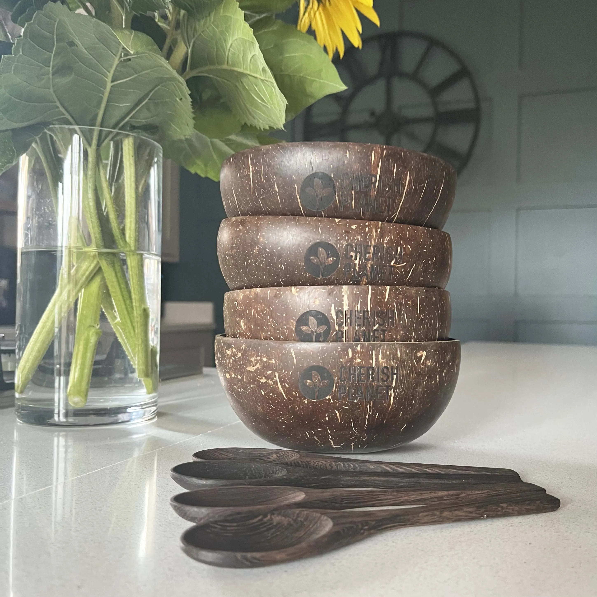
Does the stack of coconut bowls at (x=337, y=293) measure less than 6 centimetres from side to side? True or false?
Answer:
False
How wide is the clear glass cylinder vase at (x=89, y=277) from the gripper's point of view (centimetres)?
Answer:
The real-world width of the clear glass cylinder vase at (x=89, y=277) is close to 9.4 centimetres.
Which one is physically bigger: the wooden spoon at (x=330, y=529), or the coconut shell bowl at (x=337, y=390)?
Answer:
When the wooden spoon at (x=330, y=529) is compared to the coconut shell bowl at (x=337, y=390), the one with the greater longest dimension is the wooden spoon.
Can u tell how long the stack of coconut bowls at (x=337, y=293) is
[centimetres]
Answer:
Taking its longest dimension, the stack of coconut bowls at (x=337, y=293) measures about 17.6 centimetres.
depth of the stack of coconut bowls at (x=337, y=293)
[centimetres]
Answer:
The depth of the stack of coconut bowls at (x=337, y=293) is 51.4 centimetres.
Compute the real length of the clear glass cylinder vase at (x=89, y=277). [centimetres]
Answer:
Tip to tip, the clear glass cylinder vase at (x=89, y=277) measures about 19.6 centimetres.
